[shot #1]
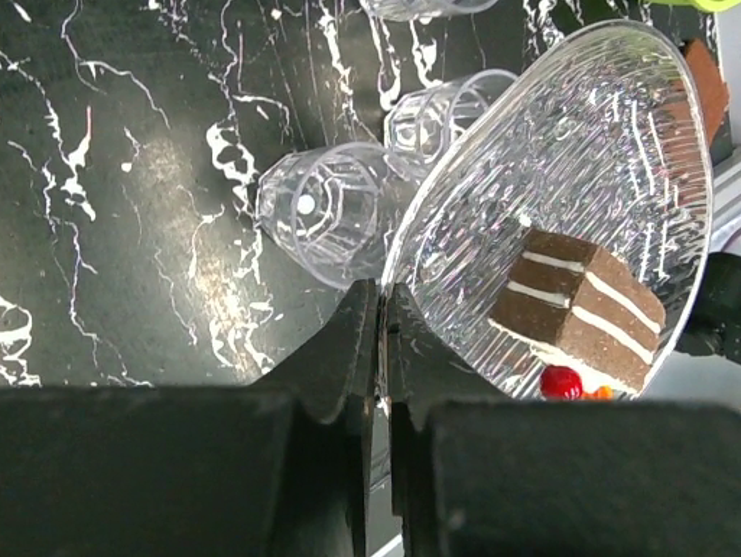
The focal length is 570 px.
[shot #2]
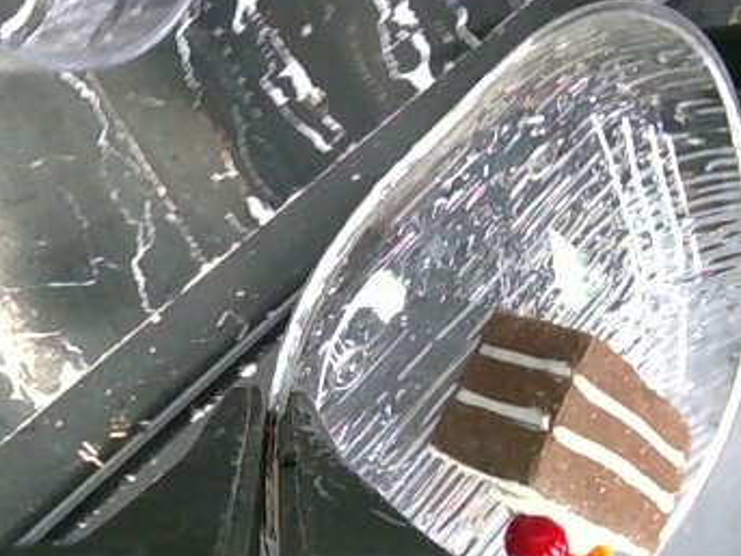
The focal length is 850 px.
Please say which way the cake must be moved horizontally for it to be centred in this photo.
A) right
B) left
B) left
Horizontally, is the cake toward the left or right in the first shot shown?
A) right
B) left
A) right
